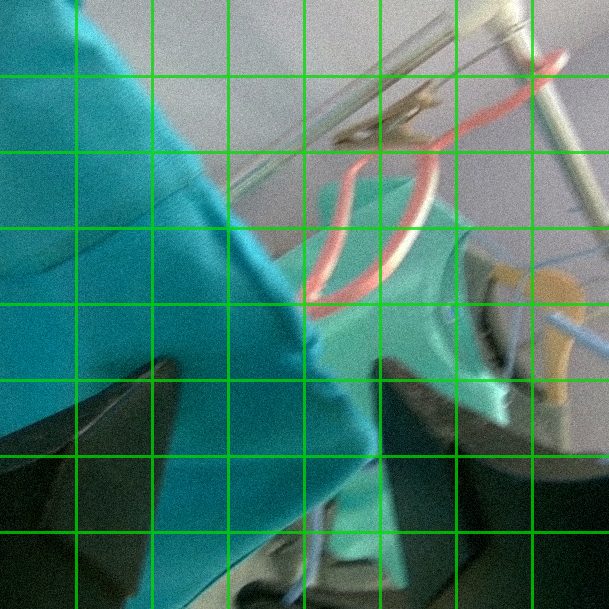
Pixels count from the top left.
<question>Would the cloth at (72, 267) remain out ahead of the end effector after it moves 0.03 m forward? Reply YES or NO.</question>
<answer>NO</answer>
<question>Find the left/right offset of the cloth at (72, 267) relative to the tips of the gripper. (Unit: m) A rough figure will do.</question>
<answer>left: 0.05 m</answer>
